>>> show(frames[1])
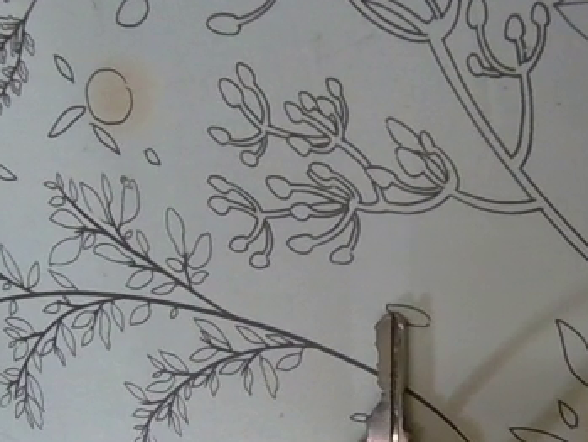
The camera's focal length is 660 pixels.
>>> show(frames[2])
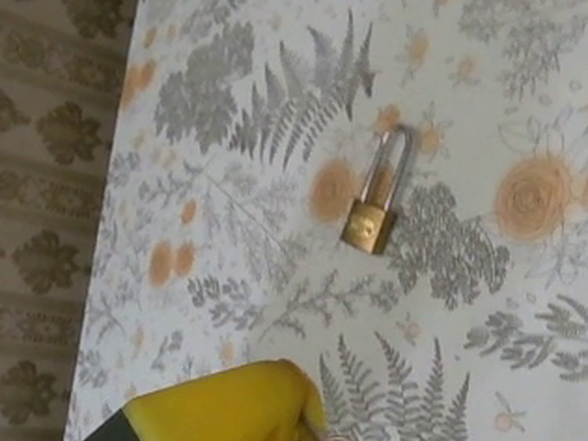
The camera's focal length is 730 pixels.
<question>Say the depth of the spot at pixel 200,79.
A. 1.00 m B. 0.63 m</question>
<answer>B. 0.63 m</answer>
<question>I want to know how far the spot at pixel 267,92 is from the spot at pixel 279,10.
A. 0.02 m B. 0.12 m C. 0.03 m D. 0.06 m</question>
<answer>D. 0.06 m</answer>
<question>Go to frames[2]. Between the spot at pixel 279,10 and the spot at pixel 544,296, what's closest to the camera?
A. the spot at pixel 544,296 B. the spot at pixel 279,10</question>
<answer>A. the spot at pixel 544,296</answer>
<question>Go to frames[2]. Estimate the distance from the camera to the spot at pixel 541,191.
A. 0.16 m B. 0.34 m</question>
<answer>B. 0.34 m</answer>
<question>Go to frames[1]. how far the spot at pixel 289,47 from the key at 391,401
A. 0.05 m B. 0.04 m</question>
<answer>A. 0.05 m</answer>
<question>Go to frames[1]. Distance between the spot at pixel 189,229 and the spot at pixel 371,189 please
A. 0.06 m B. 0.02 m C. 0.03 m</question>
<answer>C. 0.03 m</answer>
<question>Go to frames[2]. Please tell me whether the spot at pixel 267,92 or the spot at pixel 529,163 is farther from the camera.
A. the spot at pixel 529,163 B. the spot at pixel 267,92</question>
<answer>B. the spot at pixel 267,92</answer>
